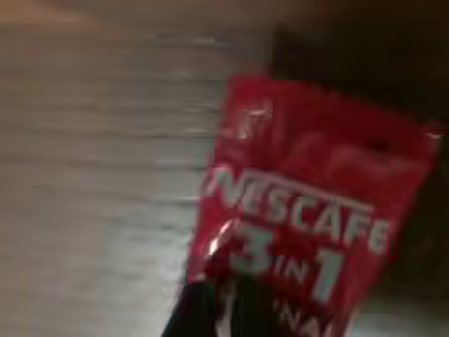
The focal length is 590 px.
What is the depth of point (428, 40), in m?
0.096
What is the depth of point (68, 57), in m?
0.115
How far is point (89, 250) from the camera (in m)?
0.119
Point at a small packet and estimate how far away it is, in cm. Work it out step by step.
Pixel: (320, 161)
Opposite edges: (201, 198), (388, 257)
Size in pixels = sqrt((388 - 201)^2 + (257 - 198)^2) = 196 px
True size ≈ 3.0 cm
Depth = focal length * true size / size in pixels = 590 * 3.0 / 196 = 9.0 cm
